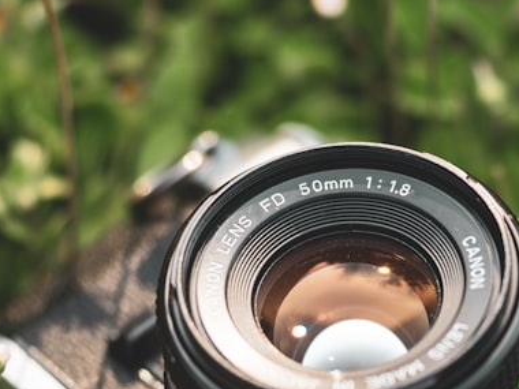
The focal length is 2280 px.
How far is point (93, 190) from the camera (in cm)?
49.3
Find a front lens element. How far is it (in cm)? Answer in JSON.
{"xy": [347, 303], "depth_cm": 38.0}
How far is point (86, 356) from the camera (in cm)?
40.6
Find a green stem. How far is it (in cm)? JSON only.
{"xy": [66, 108], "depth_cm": 45.2}
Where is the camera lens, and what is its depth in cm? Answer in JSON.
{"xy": [354, 352], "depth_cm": 37.2}
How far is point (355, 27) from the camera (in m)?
0.52
